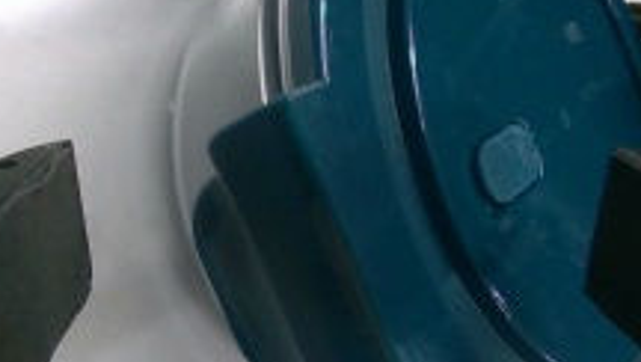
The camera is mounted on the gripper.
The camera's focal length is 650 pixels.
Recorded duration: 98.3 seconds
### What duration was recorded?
The recorded duration was 98.3 seconds.

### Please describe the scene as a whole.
A glossy, dark teal object with a curved rim and a small raised knob-like feature fills much of the view. It rests against a pale, slightly blurred background. Dark gripper fingers extend into the frame from the left and right edges.

### What's the camera's distance to the spot at (x=274, y=226)?
Approximately 3.2 in

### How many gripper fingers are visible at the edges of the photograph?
Two gripper fingers

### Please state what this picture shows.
The picture shows a close view of a round, dark teal lid-like object on a pale surface, with dark gripper fingers at the left and right edges.

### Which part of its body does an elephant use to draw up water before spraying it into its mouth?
Its trunk

### Compute the norm of the vector from the spot at (x=19, y=232) to the spot at (x=532, y=318).
Approximately 3.4 in

